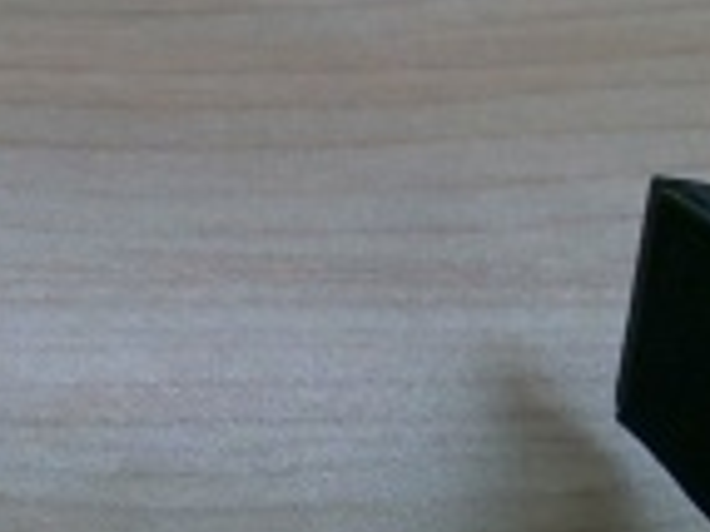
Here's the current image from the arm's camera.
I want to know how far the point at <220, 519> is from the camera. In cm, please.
Maybe 10.2 cm.
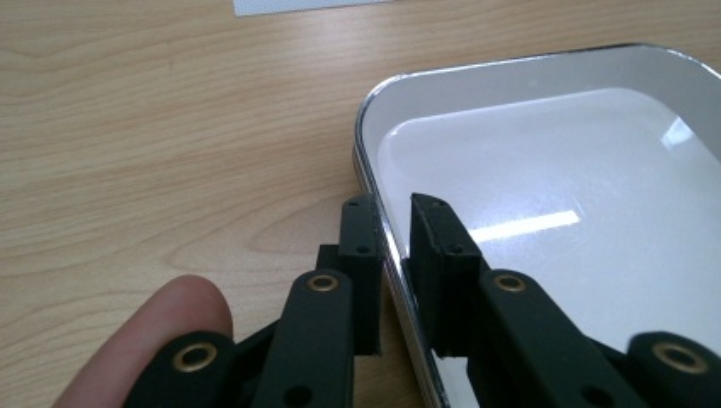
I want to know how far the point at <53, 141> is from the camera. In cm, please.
Maybe 14.7 cm.
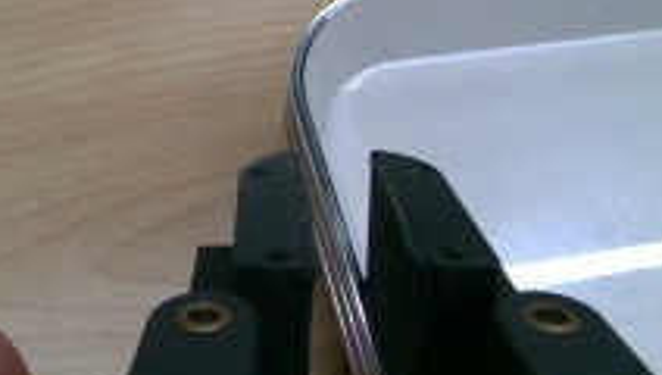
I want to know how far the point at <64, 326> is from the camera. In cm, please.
Maybe 12.9 cm.
